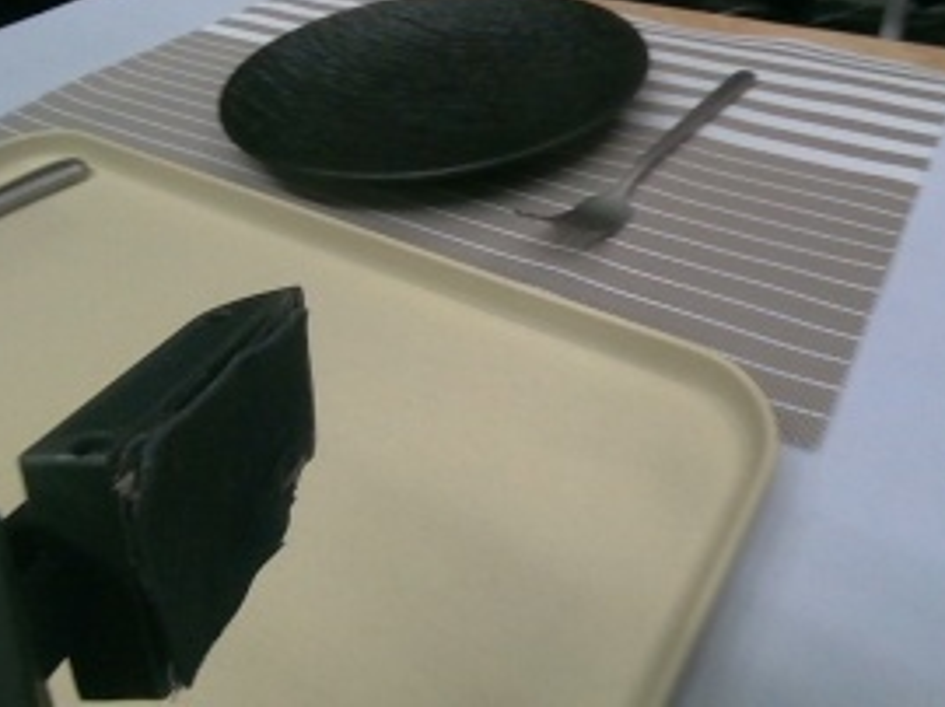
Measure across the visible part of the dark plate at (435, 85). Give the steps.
Physical span ≈ 19.9 cm
Edge pixels: (220, 109), (645, 62)
Span in pixels = √((645 − 220)² + (109 − 62)²) = 428 px
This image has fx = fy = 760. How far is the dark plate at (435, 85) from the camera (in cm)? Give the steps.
Distance = focal length × physical span ÷ span in pixels = 760 × 19.9 ÷ 428 = 35.3 cm
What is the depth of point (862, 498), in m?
0.201
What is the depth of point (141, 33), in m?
0.498
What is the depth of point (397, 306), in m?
0.268
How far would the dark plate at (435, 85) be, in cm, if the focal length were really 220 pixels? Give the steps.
Distance = focal length × physical span ÷ span in pixels = 220 × 19.9 ÷ 428 = 10.2 cm
